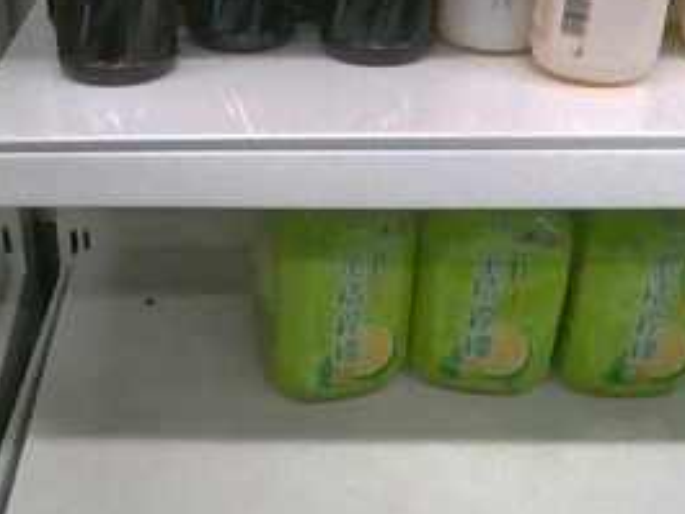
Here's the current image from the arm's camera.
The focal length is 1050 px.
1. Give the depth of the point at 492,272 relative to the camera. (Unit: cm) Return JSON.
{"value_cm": 69.5}
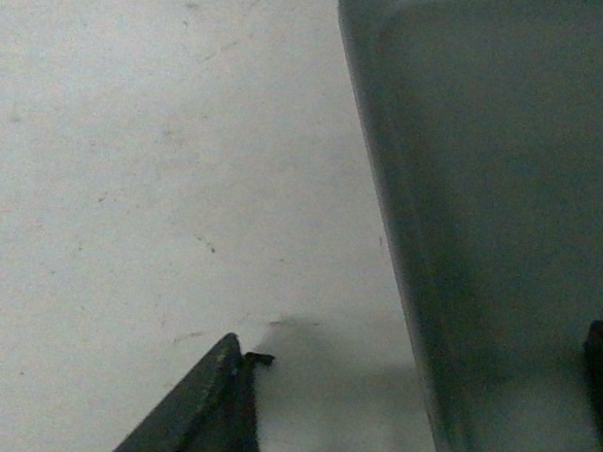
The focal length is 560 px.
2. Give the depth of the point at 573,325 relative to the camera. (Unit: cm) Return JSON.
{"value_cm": 10.1}
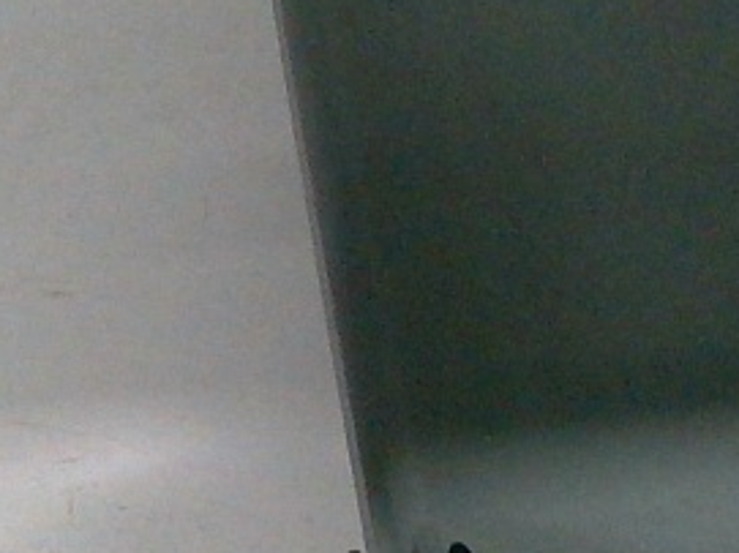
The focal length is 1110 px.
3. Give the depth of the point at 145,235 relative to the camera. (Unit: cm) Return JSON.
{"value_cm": 18.9}
